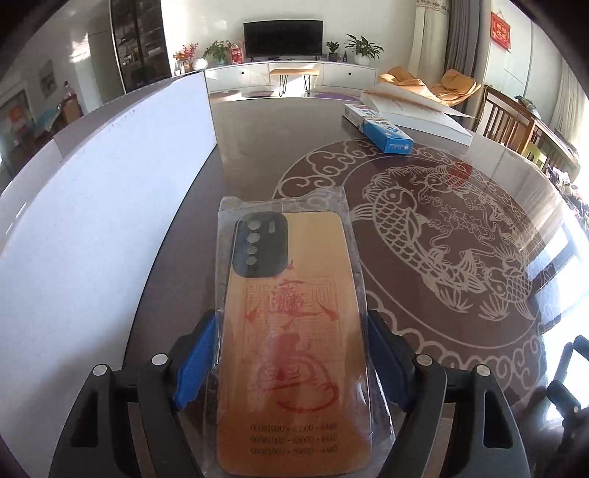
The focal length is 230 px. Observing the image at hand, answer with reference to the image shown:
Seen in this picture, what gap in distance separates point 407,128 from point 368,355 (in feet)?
1.236

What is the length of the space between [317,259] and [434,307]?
8.7 cm

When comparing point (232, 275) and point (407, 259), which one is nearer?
point (232, 275)

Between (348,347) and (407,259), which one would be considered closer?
(348,347)

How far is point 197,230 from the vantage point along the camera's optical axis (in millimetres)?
168

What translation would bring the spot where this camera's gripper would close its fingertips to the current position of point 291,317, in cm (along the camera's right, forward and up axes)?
(0.2, -2.2, 0.4)

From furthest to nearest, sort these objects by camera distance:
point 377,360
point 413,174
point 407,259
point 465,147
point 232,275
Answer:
point 465,147, point 413,174, point 407,259, point 232,275, point 377,360

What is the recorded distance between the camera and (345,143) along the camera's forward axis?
0.825 feet

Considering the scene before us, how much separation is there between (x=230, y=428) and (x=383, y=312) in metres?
0.105

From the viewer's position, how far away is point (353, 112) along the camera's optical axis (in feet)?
0.915

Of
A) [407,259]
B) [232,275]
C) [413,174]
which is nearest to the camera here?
[232,275]

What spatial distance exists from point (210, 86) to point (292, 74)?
1044 millimetres

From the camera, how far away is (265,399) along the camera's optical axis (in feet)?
0.269

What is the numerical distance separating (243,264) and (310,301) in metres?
0.045

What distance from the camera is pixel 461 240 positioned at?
15.9 centimetres

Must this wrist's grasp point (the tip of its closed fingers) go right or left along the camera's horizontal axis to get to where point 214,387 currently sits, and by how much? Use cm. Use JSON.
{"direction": "left", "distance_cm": 3.7}

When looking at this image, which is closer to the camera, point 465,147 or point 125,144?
point 125,144

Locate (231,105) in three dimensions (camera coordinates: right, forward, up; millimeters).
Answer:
(-114, 372, 299)

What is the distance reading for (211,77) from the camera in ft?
6.478

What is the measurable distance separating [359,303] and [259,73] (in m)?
2.820

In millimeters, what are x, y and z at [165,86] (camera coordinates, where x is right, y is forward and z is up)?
(-96, 121, 131)

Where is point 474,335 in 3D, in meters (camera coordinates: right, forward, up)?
(0.128, 0.110, -0.056)

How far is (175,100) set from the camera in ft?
0.448

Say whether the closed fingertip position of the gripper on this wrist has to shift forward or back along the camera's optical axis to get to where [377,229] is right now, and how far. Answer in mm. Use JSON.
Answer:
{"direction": "forward", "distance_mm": 35}

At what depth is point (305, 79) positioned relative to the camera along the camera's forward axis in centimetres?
193.2

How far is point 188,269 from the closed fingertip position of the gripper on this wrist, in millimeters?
75

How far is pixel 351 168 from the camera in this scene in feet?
0.709
